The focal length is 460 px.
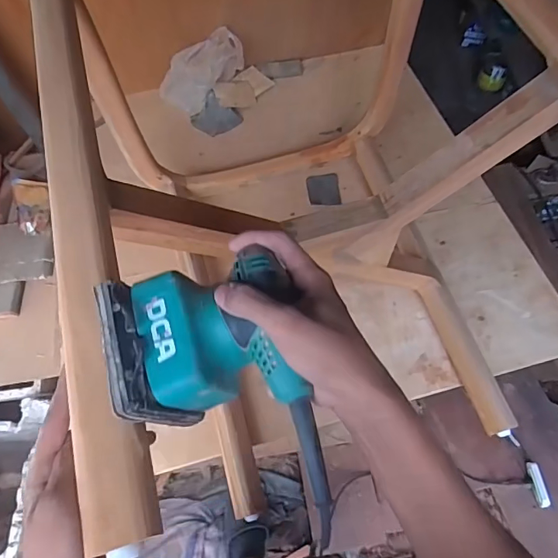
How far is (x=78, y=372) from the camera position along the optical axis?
325mm

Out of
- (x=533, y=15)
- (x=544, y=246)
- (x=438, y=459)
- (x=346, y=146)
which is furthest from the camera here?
(x=544, y=246)

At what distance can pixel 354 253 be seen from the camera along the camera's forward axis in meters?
0.666

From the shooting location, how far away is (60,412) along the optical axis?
0.328 m

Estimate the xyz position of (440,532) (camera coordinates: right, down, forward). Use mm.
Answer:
(107, 168, 301)

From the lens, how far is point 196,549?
1.217m

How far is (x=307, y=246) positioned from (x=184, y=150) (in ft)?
2.071

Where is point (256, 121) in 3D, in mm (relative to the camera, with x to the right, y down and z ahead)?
(-57, -407, 1176)

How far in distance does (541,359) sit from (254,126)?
836 mm

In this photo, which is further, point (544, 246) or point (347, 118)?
point (544, 246)

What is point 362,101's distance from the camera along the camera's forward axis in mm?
1185

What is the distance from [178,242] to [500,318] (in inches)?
26.22

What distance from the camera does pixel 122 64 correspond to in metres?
1.130

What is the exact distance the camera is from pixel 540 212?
1.983 meters

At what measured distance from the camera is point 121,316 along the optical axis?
31.9cm

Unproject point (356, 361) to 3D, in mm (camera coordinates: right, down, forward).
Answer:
(50, 53, 294)

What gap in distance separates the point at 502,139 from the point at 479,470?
1.193 m

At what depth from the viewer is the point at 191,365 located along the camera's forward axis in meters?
0.306

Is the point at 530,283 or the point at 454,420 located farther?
the point at 454,420

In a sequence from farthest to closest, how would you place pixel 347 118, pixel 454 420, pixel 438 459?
pixel 454 420 → pixel 347 118 → pixel 438 459

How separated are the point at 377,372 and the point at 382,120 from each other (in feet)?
2.688

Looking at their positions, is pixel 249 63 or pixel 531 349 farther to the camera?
pixel 249 63

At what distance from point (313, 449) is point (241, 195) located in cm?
80.5
